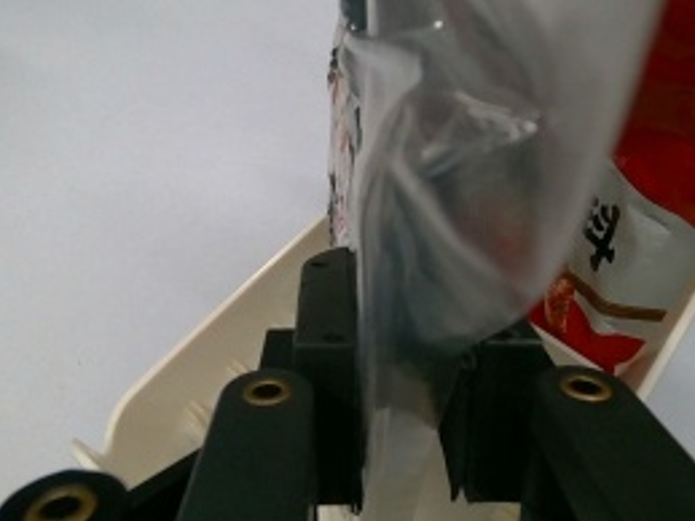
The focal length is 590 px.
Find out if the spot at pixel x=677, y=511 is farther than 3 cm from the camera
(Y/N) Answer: Y.
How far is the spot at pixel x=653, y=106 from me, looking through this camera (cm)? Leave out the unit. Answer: 14.0
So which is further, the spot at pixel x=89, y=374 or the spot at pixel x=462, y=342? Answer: spot at pixel x=89, y=374
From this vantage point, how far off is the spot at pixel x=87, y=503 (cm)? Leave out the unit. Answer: 5.7
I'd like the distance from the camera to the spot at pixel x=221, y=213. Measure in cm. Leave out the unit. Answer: 33.2
